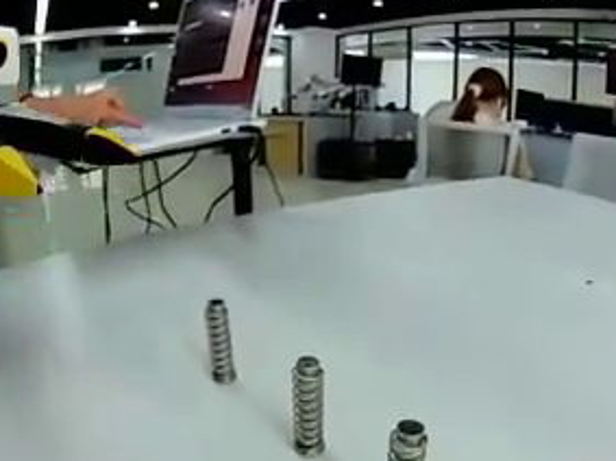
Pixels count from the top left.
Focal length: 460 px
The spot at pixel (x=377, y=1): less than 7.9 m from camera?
yes
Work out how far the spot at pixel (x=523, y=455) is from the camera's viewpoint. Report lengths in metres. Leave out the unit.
0.219
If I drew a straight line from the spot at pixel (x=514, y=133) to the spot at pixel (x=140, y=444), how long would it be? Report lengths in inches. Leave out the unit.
80.9
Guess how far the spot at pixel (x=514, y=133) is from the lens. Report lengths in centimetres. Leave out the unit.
191.8
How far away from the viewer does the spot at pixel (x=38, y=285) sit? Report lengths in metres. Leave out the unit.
0.481
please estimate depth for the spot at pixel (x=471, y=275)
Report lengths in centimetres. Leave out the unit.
49.1
